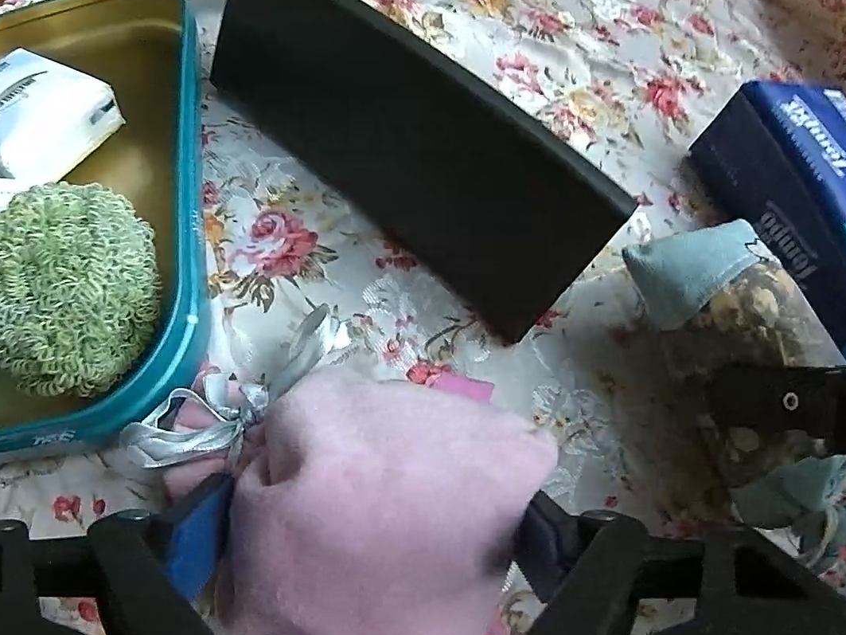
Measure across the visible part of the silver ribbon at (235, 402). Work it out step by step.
Real size ≈ 6.9 cm
Endpoints: (147, 469), (343, 323)
Size in the image = √((343 − 147)² + (469 − 323)²) = 244 px
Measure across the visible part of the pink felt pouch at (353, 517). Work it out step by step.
Real size ≈ 6.1 cm
Endpoints: (236, 492), (509, 551)
Size in the image = √((509 − 236)² + (551 − 492)²) = 279 px
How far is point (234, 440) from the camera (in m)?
0.149
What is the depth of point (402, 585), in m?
0.116
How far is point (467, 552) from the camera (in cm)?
11.9
